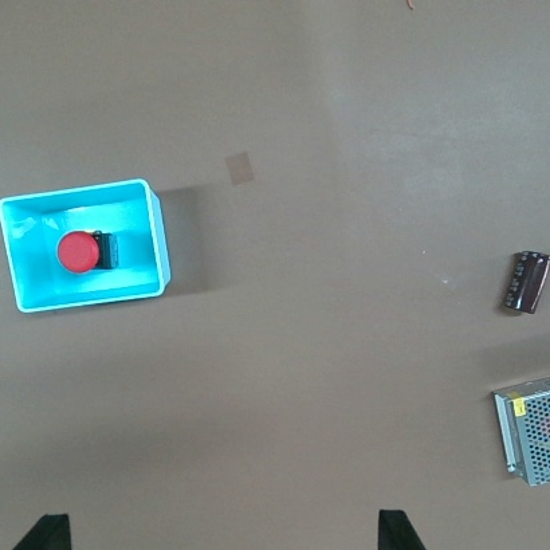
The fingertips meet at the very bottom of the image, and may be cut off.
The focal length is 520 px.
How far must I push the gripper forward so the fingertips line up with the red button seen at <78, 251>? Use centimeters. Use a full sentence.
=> The forward offset of the red button seen at <78, 251> from the gripper's fingertips along the gripper's pointing direction is 32.4 centimeters.
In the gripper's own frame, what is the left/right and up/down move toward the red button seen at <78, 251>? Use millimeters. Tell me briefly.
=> You'd move 158 millimeters left and 105 millimeters up.
